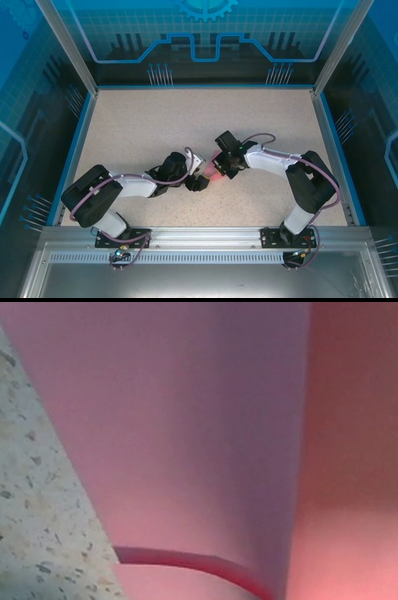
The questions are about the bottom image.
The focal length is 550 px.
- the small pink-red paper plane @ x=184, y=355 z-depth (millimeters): 104
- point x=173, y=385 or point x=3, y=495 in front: point x=173, y=385
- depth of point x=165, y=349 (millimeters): 105
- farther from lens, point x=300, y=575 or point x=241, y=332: point x=300, y=575
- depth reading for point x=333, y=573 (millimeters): 112
